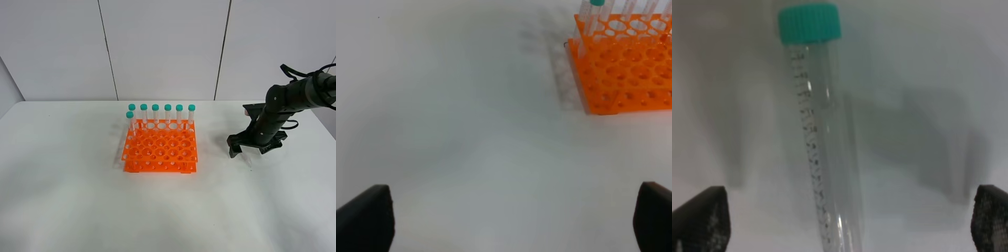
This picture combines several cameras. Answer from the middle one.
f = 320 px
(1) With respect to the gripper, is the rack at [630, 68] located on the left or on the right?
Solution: right
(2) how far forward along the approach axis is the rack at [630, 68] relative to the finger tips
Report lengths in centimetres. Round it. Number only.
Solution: 38
